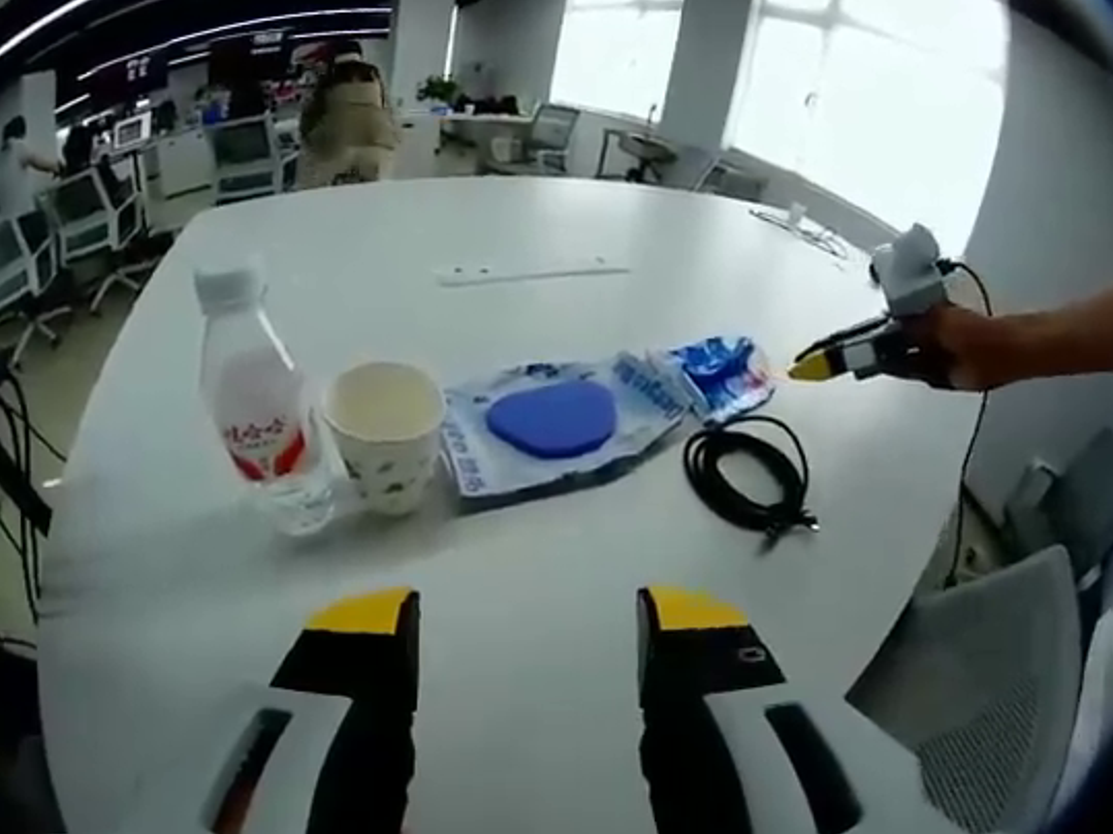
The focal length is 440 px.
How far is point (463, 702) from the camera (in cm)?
18.2
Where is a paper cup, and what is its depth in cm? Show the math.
Position in the image: (385, 409)
Edge pixels: (371, 508), (391, 364)
Size in pixels = √((391 − 371)² + (508 − 364)²) = 145 px
True size ≈ 8.8 cm
Depth = focal length × true size ÷ size in pixels = 440 × 8.8 ÷ 145 = 26.7 cm
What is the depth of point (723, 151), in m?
2.39
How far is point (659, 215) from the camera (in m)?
0.96
